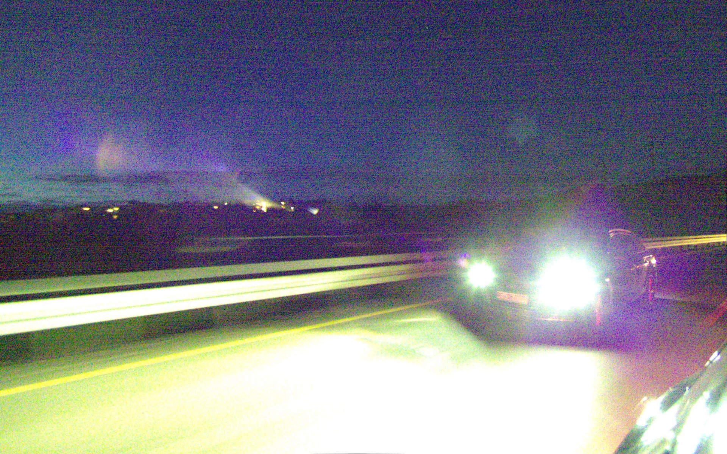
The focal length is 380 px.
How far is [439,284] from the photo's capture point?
11.3 metres

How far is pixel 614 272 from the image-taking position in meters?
5.53

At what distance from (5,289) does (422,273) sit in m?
6.51

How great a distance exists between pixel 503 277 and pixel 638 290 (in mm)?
2422

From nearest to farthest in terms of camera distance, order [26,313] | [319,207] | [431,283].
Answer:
[431,283] < [26,313] < [319,207]

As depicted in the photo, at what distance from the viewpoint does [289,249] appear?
18884 mm

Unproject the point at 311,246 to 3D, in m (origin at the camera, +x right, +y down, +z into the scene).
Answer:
(-2.28, 1.08, 18.14)

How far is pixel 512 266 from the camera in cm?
592

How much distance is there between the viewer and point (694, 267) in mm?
13337

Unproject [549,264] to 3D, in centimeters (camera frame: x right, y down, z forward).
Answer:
(290, 61, 570)

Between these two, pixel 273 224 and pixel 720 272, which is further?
pixel 273 224

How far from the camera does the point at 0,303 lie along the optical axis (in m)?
3.80

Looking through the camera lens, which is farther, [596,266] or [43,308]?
[43,308]

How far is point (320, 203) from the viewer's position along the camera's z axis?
736 inches

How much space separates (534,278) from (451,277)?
15.5 ft

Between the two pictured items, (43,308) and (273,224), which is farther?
(273,224)

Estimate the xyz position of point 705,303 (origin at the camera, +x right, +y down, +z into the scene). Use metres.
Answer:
(6.57, 1.48, 7.13)

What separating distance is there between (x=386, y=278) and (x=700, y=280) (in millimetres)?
9212

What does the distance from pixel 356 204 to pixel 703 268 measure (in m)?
13.3

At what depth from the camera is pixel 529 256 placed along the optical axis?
20.8 feet

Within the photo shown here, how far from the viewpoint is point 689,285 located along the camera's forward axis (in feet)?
30.8

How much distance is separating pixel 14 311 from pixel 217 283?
8501 millimetres

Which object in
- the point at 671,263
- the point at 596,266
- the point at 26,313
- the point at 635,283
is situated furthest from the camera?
the point at 671,263
